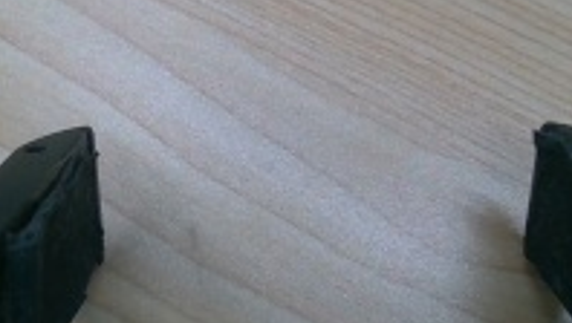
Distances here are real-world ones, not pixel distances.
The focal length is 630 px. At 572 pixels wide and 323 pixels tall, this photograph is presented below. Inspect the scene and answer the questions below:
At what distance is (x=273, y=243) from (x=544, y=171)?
0.04 meters

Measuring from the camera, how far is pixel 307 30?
0.13m

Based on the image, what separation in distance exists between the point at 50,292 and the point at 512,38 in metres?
0.10

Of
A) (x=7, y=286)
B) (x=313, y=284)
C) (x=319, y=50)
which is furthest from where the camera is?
(x=319, y=50)

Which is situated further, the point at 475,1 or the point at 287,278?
the point at 475,1

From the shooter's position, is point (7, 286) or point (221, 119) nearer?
point (7, 286)

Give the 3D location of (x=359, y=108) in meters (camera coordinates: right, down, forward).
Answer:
(0.014, -0.010, 0.119)

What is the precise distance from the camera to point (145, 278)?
103mm

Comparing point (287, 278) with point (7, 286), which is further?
point (287, 278)

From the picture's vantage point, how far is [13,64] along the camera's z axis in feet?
0.39

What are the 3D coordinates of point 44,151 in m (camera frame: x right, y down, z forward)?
(-0.031, -0.001, 0.080)

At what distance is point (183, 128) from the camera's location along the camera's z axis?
11.5cm

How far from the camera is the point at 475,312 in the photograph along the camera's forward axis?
103 mm

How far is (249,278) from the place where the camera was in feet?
0.34

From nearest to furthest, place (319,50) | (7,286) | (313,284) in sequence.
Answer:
1. (7,286)
2. (313,284)
3. (319,50)

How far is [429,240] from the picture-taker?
0.355ft

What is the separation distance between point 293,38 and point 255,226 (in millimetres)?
40

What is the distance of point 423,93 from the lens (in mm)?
121

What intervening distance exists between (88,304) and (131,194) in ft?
0.06

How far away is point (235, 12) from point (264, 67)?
15mm

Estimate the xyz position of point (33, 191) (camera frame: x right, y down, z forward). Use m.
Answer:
(-0.029, 0.003, 0.070)

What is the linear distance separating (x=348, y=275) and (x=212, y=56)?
0.05 m

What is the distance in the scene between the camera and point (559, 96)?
122mm
